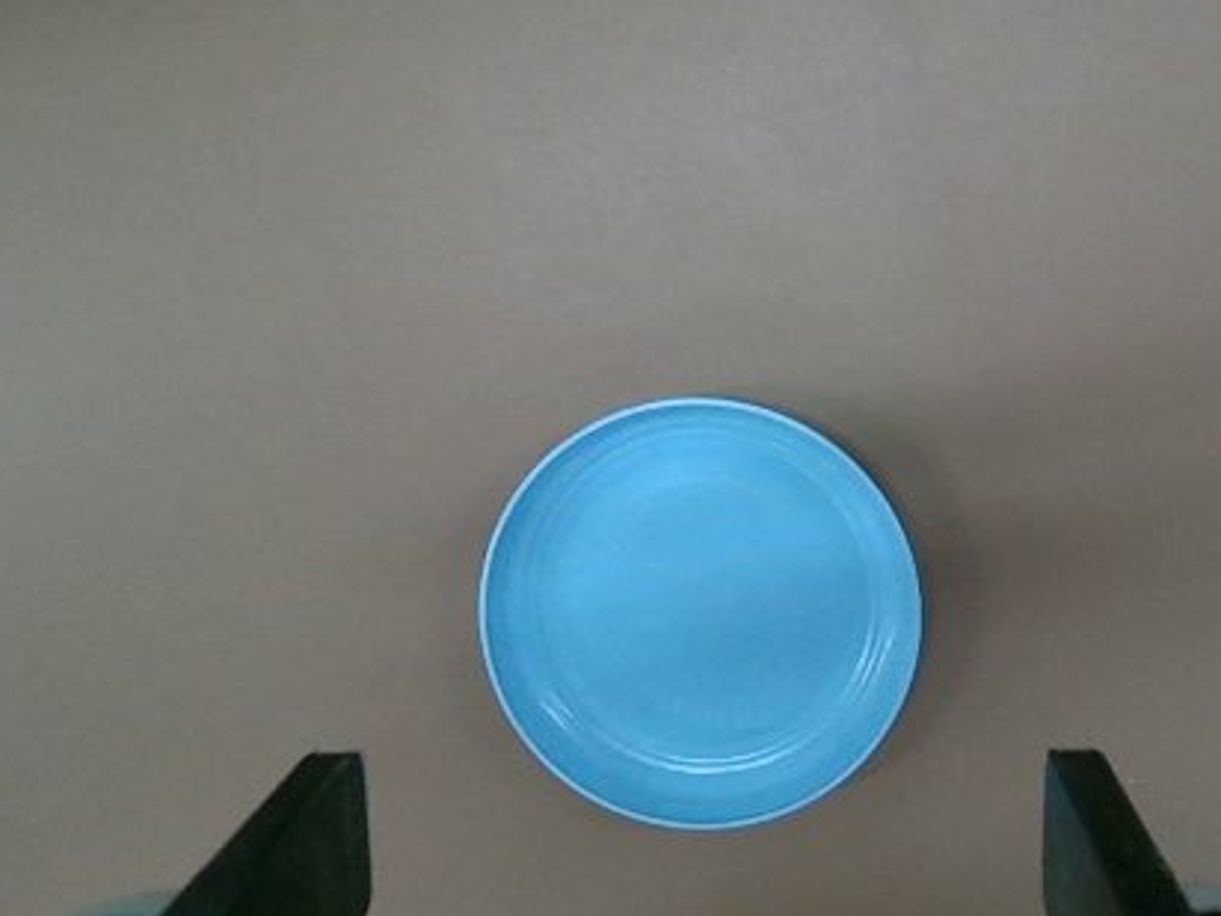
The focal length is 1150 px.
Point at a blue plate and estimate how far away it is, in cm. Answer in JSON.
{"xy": [697, 609], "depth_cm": 53.2}
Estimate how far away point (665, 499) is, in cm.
52.8
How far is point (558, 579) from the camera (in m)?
0.530
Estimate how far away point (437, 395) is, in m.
0.533
